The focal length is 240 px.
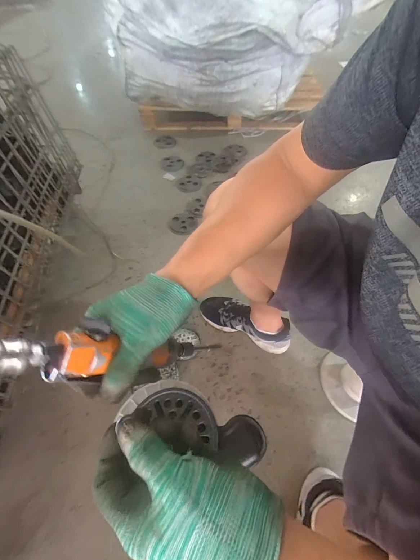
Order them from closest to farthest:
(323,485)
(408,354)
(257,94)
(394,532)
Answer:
(408,354)
(394,532)
(323,485)
(257,94)

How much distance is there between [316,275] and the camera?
40.5 cm

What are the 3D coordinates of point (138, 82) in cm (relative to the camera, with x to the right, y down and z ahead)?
(-36.1, -99.2, 122.0)

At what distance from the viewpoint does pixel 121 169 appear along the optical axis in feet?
3.981

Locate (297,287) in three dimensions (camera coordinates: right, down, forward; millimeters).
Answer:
(153, 13, 423)

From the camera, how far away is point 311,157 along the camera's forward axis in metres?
0.285

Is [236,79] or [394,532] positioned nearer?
[394,532]

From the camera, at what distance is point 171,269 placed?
262 millimetres

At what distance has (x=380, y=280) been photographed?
0.243 metres

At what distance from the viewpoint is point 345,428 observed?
2.060 ft

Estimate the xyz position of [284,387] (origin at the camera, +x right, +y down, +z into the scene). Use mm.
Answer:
(212, 305, 688)

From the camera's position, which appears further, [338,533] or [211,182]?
[211,182]

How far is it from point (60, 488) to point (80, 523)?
0.085 meters

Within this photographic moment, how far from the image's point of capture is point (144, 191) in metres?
1.128

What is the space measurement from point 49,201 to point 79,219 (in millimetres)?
292

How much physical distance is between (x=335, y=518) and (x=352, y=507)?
184 mm

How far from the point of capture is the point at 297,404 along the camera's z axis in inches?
26.23

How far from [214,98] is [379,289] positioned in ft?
4.259

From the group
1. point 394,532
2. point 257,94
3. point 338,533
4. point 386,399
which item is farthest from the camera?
point 257,94

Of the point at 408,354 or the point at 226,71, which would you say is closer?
the point at 408,354

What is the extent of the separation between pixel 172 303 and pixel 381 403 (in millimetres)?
358

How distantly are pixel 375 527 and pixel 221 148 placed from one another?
4.878 ft

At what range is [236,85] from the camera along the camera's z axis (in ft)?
3.723
